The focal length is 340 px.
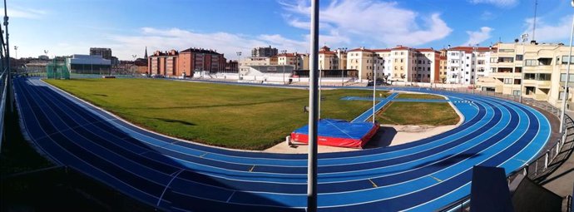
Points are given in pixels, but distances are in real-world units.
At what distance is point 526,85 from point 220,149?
53.9m

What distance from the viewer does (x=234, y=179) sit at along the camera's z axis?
624 inches

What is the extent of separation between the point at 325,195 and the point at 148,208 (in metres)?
9.81

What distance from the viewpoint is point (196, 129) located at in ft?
90.9

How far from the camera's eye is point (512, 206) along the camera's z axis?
273 inches

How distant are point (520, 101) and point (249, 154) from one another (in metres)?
41.2

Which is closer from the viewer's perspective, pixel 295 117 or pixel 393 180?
pixel 393 180

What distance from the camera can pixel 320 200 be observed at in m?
13.7

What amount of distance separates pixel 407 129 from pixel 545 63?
119 feet

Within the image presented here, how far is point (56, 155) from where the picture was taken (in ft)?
64.4

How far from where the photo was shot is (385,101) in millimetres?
49344

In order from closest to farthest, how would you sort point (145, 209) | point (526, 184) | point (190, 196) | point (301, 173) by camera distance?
point (145, 209), point (526, 184), point (190, 196), point (301, 173)

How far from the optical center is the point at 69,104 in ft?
136

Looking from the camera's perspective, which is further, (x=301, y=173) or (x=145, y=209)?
(x=301, y=173)

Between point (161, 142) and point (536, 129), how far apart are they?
29056 mm

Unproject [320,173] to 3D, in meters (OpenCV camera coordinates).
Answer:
(1.69, 3.37, 17.00)

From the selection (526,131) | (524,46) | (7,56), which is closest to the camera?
(526,131)

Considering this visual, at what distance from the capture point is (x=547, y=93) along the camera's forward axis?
4862 centimetres

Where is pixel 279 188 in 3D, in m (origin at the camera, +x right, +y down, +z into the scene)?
(-0.35, 3.63, 14.95)

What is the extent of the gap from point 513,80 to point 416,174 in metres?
56.2

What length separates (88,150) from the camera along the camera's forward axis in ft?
67.9

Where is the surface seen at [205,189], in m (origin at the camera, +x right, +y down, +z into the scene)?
(-3.55, 3.60, 14.71)
